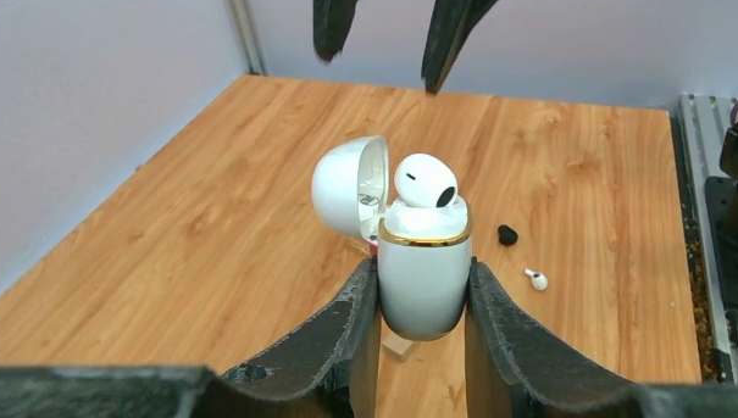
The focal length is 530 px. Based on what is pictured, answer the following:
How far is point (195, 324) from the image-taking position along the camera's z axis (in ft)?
1.791

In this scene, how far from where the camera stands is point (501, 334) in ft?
0.302

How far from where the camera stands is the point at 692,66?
71.8 centimetres

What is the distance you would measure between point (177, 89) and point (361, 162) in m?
0.788

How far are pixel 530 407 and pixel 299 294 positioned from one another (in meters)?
0.510

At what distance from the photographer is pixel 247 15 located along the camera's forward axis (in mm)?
934

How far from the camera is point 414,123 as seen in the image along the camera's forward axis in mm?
775

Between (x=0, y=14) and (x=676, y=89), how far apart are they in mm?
861

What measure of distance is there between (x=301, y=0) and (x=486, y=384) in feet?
2.928

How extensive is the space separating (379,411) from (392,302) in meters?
0.354

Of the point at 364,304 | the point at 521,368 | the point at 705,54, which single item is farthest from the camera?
the point at 705,54

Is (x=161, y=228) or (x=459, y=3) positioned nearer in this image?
(x=459, y=3)

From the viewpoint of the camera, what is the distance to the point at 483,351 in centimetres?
9.6

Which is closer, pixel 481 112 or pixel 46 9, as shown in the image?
pixel 46 9

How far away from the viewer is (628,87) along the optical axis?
0.773 meters

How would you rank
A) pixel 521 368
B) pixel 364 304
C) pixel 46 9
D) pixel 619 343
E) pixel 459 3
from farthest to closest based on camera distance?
pixel 46 9 > pixel 619 343 > pixel 459 3 > pixel 364 304 > pixel 521 368

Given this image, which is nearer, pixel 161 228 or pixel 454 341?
pixel 454 341

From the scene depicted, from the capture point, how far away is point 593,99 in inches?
31.71

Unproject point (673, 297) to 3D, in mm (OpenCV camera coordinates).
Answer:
(298, 88, 484)

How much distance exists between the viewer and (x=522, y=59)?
80.6 centimetres

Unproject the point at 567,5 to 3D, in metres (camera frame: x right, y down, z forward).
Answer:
(0.287, -0.294, 0.730)

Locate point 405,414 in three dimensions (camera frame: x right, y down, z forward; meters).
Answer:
(0.031, 0.172, 0.439)

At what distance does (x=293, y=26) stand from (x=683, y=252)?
0.711 m
